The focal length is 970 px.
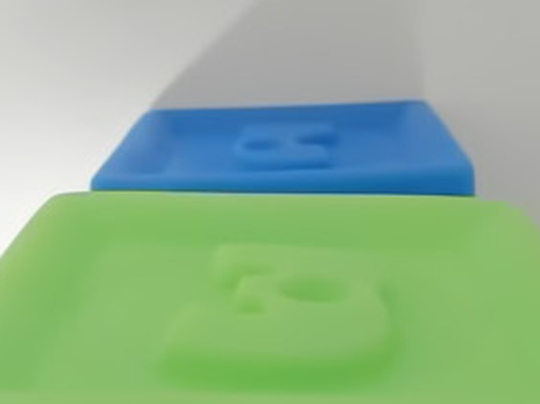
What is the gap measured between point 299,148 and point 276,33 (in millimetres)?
35

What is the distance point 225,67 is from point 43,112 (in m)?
0.036

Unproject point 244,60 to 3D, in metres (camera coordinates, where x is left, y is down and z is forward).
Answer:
(0.005, -0.026, 0.182)

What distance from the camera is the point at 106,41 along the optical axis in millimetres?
182

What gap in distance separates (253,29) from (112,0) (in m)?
0.026

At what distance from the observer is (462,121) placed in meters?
0.184

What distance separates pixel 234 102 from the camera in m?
0.184

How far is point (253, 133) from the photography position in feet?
0.535

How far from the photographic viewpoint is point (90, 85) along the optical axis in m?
0.184

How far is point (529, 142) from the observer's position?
7.26 inches

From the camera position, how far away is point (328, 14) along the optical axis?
0.179 m

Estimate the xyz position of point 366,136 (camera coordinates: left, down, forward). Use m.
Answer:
(-0.016, -0.011, 0.160)

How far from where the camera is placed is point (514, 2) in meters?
0.178

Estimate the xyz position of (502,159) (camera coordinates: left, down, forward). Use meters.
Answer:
(-0.045, -0.008, 0.185)

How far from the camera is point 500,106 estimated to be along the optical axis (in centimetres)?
18.3
